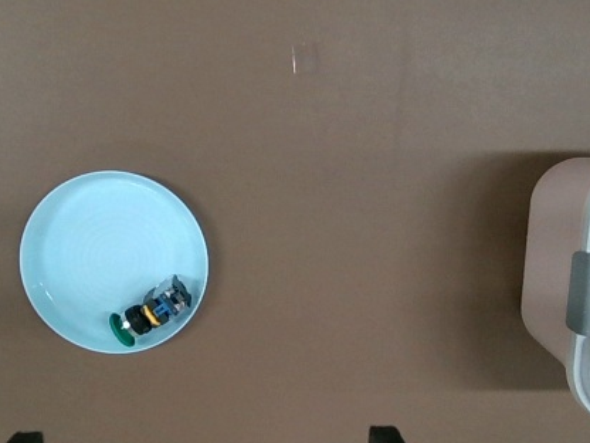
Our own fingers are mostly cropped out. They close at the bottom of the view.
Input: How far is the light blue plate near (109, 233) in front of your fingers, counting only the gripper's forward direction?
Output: 15.4 inches.
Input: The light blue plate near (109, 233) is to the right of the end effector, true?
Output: No.
